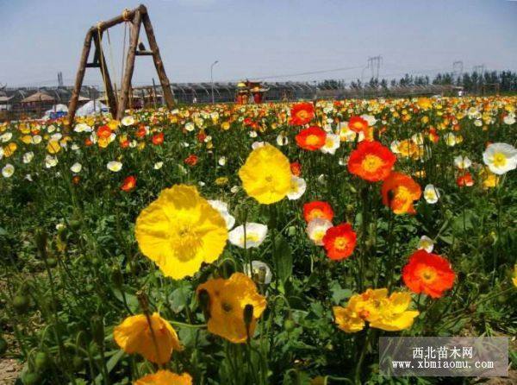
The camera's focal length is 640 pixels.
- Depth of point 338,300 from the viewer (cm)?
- Approx. 87.1 cm.
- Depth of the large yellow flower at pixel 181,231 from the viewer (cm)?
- Approx. 64.4 cm.
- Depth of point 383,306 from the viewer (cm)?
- Approx. 71.8 cm.
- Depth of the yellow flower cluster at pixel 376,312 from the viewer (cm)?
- Approx. 71.6 cm.
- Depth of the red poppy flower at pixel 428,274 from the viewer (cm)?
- Approx. 76.0 cm.
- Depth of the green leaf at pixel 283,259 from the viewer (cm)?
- Approx. 94.7 cm.
